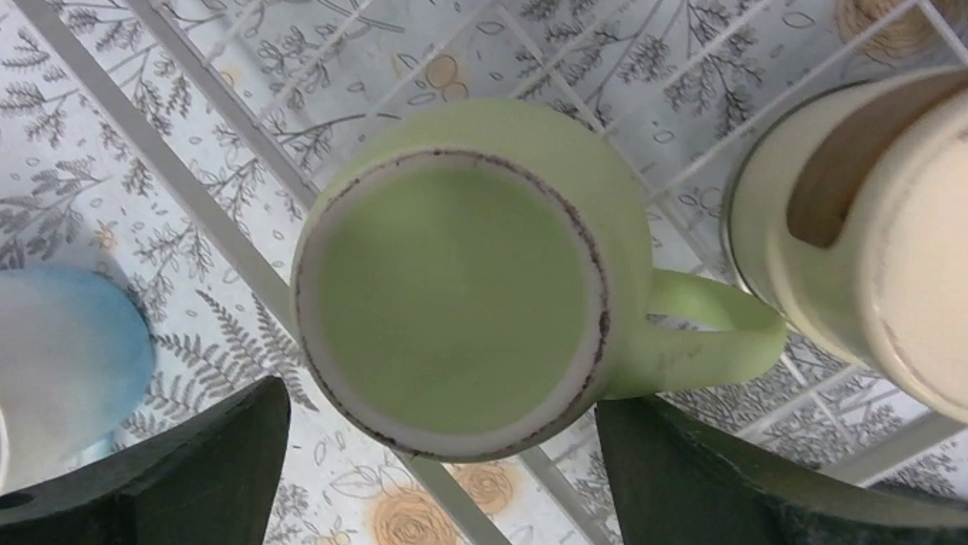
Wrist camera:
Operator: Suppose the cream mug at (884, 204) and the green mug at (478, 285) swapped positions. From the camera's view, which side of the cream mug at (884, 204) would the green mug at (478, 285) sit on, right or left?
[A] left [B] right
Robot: [B]
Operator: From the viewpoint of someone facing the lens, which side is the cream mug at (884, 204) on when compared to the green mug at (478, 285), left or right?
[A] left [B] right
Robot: [A]
